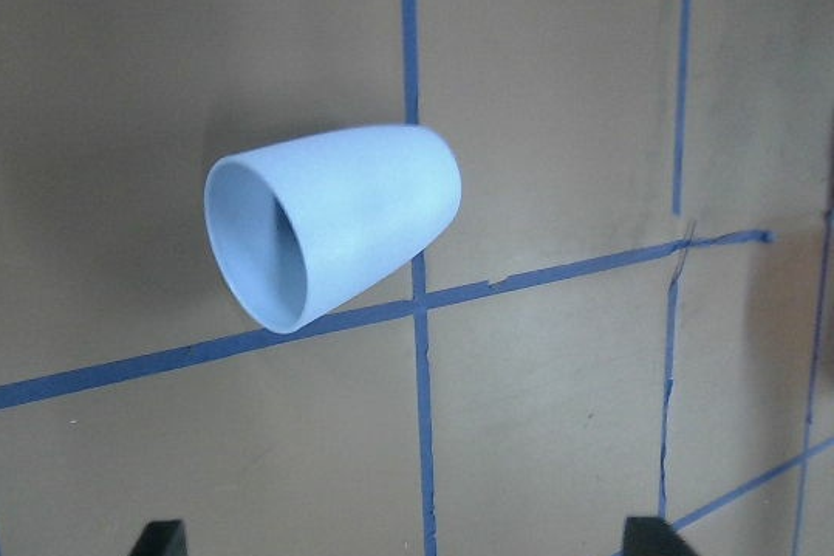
Q1. What's the actual width across the cup? Reply in plain English.
A1. I'd say 7.1 cm.

Q2. Distance of the cup from the lens? Reply in plain English.
A2. 29.0 cm, roughly.

Q3. What's the real length of the cup, longest dimension? Reply in plain English.
A3. Maybe 12.0 cm.

